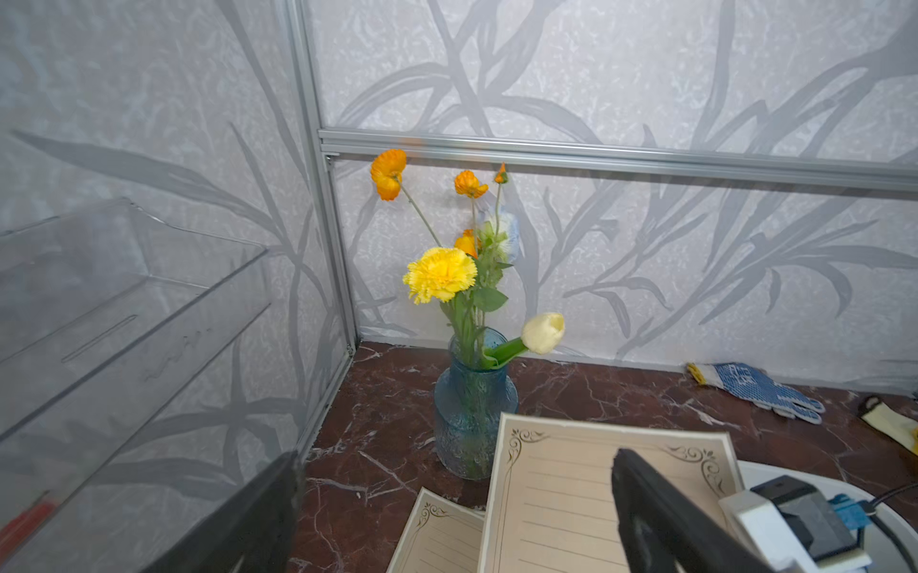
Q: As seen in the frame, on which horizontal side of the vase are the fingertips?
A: left
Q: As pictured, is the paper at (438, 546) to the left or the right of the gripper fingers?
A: left
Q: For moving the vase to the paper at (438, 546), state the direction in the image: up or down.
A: down
